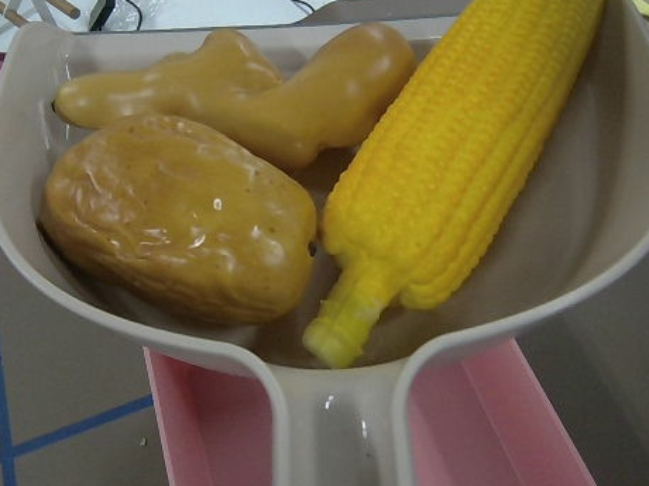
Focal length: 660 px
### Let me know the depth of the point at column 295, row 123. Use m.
The camera is separated from the point at column 295, row 123 by 0.202 m.

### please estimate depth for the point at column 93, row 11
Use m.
In this image, the depth of the point at column 93, row 11 is roughly 0.993 m.

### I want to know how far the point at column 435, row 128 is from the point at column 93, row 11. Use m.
As the crow flies, the point at column 435, row 128 to the point at column 93, row 11 is 0.952 m.

